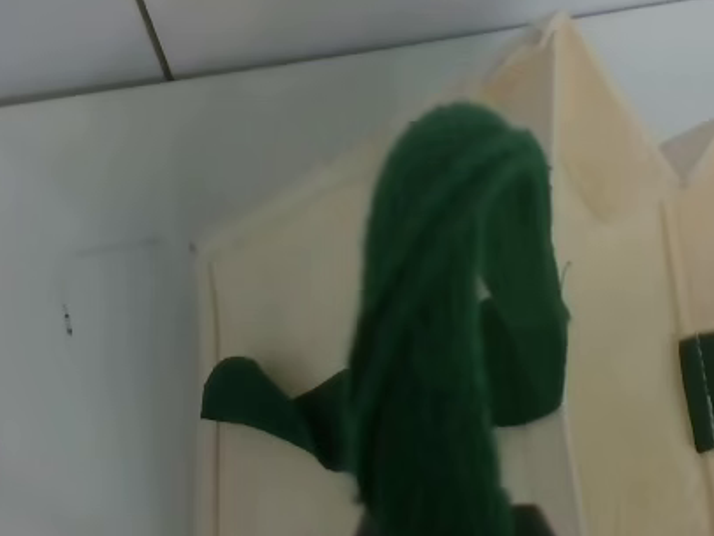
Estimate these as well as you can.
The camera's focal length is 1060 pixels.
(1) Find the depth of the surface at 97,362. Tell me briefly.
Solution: 0.470 metres, roughly.
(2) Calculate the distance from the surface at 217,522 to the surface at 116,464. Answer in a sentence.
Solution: I get 0.050 metres.
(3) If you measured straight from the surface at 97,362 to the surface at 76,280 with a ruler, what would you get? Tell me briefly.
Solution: Estimated: 0.039 metres.
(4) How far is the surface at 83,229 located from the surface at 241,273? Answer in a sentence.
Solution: That's roughly 0.074 metres.
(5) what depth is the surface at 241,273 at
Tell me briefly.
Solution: Roughly 0.475 metres from the viewpoint.
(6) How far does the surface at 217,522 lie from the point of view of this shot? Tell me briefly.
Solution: 0.448 metres.
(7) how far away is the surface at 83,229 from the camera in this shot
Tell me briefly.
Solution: Close to 0.486 metres.
